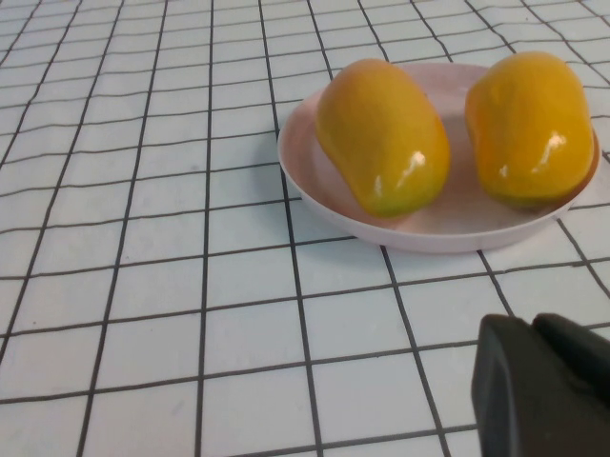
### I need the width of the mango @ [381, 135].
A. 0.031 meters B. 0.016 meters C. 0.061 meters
C. 0.061 meters

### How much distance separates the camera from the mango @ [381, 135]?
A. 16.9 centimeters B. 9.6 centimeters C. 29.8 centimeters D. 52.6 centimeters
C. 29.8 centimeters

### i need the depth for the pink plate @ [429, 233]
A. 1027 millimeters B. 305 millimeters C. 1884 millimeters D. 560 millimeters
B. 305 millimeters

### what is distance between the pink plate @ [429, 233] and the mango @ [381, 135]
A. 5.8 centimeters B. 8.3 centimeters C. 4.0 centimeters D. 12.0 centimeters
A. 5.8 centimeters

